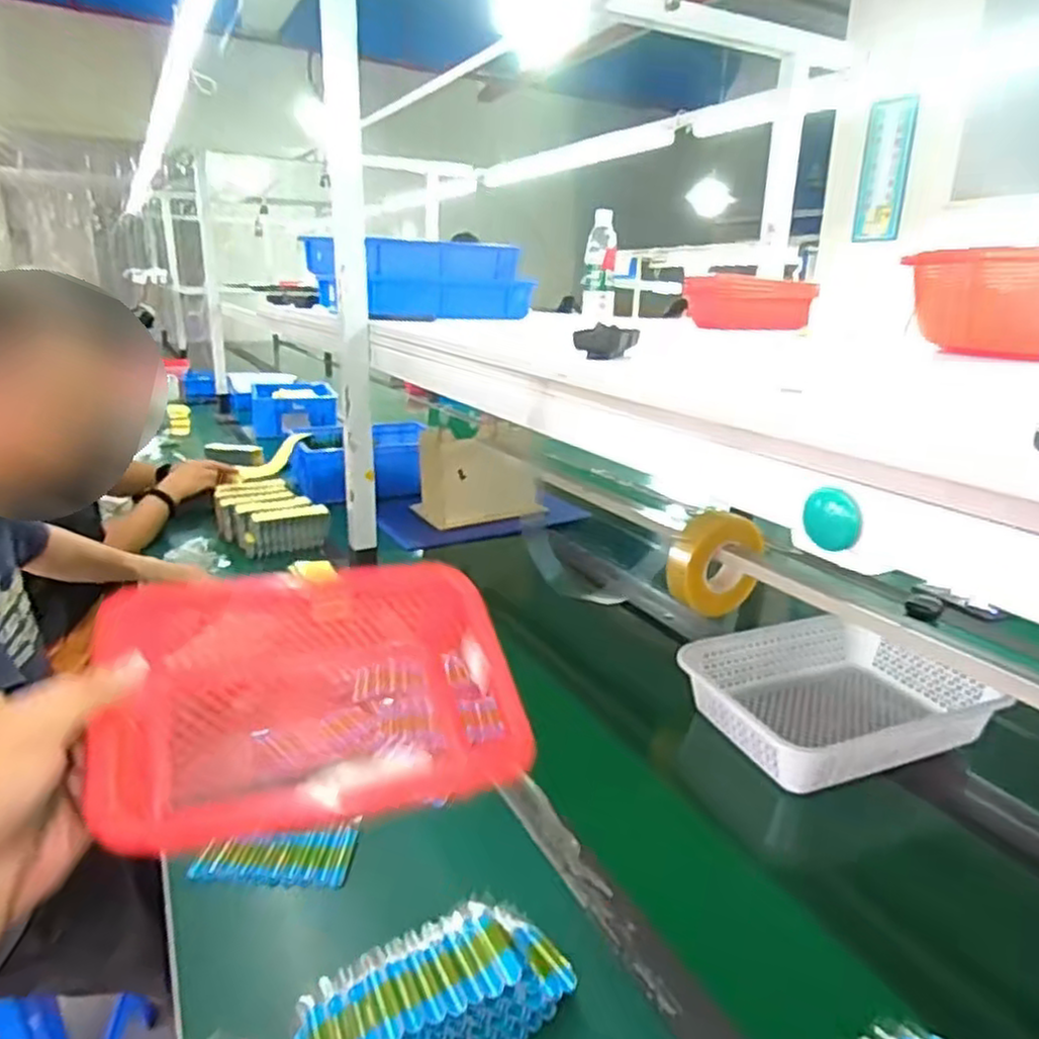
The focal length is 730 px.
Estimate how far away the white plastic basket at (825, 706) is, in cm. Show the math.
Endpoints: (677, 653), (1013, 702)
Actual size ~ 45.3 cm
Size in pixels = sqrt((1013 - 677)**2 + (702 - 653)**2) = 340 px
Distance = focal length * actual size / size in pixels = 730 * 45.3 / 340 = 97.3 cm
